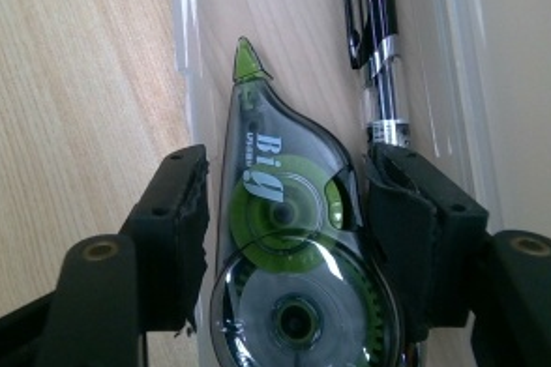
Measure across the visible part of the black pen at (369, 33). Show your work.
Real size ≈ 1.3 cm
Edge pixels: (348, 36), (395, 31)
Size in pixels = √((395 − 348)² + (36 − 31)²) = 47 px
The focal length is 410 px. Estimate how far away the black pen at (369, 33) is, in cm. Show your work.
Distance = focal length × real size ÷ size in pixels = 410 × 1.3 ÷ 47 = 11.3 cm
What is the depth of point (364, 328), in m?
0.08
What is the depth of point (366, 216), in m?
0.09
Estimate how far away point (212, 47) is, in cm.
13.1
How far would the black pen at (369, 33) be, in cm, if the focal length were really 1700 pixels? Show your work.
Distance = focal length × real size ÷ size in pixels = 1700 × 1.3 ÷ 47 = 47.0 cm
